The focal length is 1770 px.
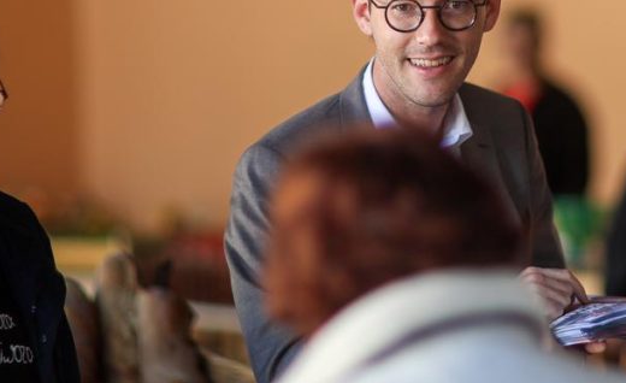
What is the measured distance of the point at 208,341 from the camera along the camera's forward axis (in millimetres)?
3520

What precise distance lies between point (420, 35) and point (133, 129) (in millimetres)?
9106

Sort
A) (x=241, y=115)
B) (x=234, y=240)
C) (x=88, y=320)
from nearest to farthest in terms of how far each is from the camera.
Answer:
(x=234, y=240)
(x=88, y=320)
(x=241, y=115)

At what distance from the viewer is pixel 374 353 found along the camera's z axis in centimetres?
123

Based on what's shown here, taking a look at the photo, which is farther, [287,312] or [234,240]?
[234,240]

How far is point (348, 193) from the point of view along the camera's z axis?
126cm

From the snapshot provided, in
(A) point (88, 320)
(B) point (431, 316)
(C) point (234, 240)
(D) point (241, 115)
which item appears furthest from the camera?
(D) point (241, 115)

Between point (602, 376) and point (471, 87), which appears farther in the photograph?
point (471, 87)

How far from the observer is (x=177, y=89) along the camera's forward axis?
10.7 metres

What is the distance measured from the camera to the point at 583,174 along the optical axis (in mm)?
6003

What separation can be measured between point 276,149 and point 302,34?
773 cm

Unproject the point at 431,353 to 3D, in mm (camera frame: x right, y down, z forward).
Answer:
(83, 113, 1234)

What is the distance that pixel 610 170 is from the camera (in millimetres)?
8053

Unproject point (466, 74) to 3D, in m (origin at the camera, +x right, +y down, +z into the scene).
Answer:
(0.19, -0.14, 2.17)

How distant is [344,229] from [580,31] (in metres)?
7.10

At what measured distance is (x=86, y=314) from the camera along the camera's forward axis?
9.76 ft

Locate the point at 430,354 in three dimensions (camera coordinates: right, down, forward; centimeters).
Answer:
(8, 11, 123)

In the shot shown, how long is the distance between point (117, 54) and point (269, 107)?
5.17ft

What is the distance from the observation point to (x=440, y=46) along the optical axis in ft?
6.94

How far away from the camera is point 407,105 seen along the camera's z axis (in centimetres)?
219

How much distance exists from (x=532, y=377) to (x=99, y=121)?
10.3 meters

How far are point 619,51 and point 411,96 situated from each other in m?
6.04
